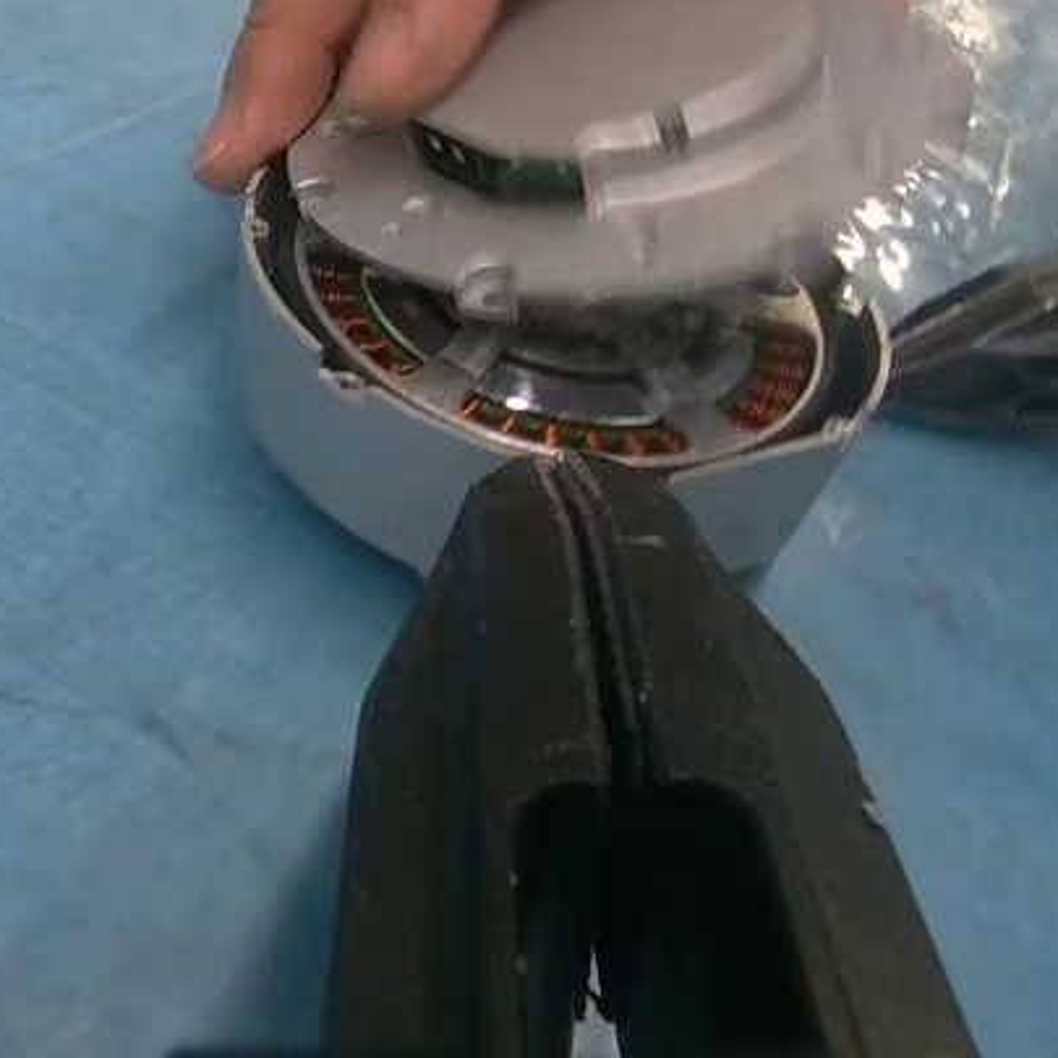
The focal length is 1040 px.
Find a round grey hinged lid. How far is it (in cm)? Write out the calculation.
Location: (732, 97)
Endpoints: (296, 190), (968, 76)
Apparent size = sqrt((968 - 296)^2 + (190 - 76)^2) = 682 px
Physical size ≈ 8.7 cm
Depth = focal length * physical size / apparent size = 1040 * 8.7 / 682 = 13.3 cm
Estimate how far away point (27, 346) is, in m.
0.162
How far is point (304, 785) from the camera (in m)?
0.117
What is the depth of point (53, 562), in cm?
13.3
